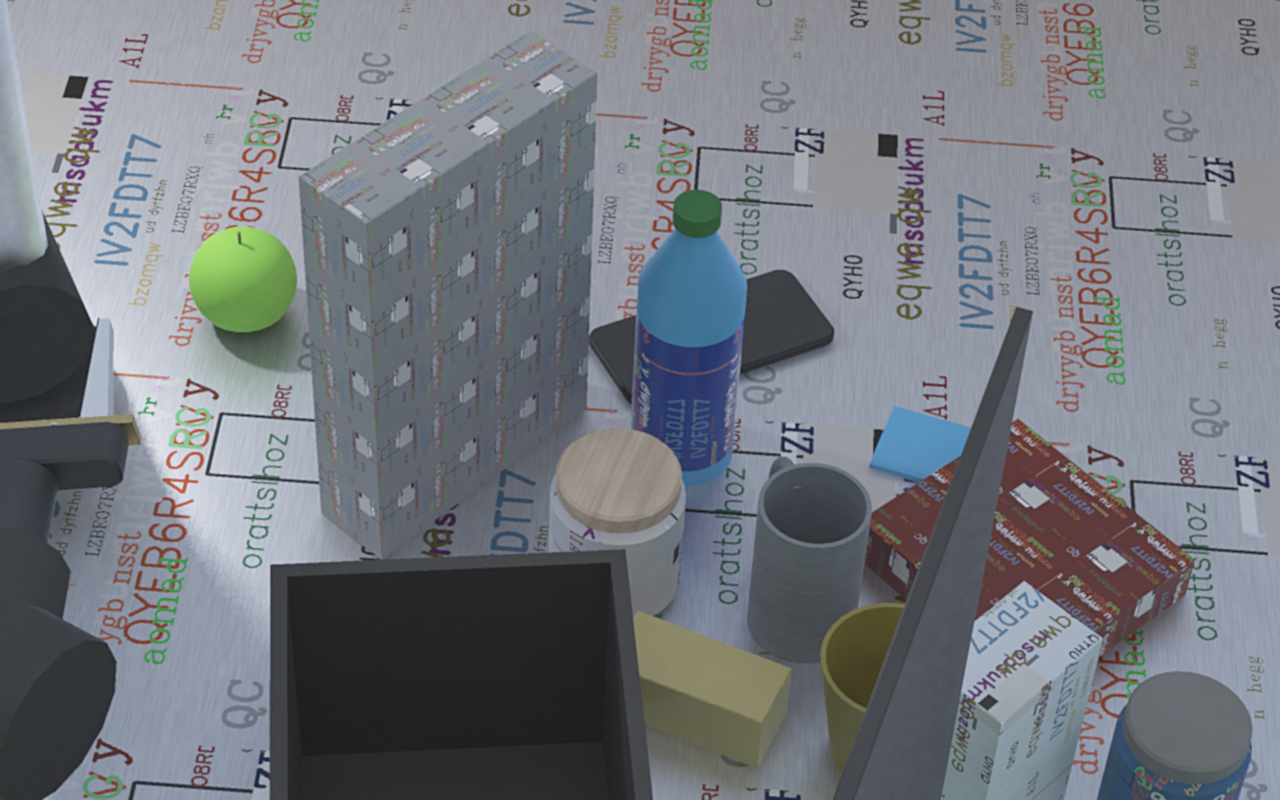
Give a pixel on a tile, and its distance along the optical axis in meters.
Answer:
[917, 444], 1.909 meters

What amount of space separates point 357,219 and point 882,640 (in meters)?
0.405

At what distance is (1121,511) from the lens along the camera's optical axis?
1831mm

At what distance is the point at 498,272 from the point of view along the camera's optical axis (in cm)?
175.1

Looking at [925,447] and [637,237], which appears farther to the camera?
[637,237]

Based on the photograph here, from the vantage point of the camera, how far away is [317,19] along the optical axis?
2.204 meters

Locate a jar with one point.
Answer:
[623, 508]

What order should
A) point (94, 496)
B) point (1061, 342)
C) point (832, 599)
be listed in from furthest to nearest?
point (1061, 342) > point (94, 496) > point (832, 599)

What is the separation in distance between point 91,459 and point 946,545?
0.505 metres

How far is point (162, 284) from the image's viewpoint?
199.5cm

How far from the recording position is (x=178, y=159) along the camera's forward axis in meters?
2.086

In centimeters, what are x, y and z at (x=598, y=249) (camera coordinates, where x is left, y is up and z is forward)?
(3.0, 10.7, 203.6)

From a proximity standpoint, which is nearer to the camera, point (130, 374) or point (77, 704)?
point (77, 704)

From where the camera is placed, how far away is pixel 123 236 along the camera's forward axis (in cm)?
202.8

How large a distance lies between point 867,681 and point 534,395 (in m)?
0.299

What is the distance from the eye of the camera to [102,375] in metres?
1.529

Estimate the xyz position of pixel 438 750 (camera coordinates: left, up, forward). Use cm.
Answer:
(12.1, -21.1, 172.1)

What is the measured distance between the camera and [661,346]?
1.794m

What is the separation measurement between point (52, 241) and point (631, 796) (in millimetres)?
583
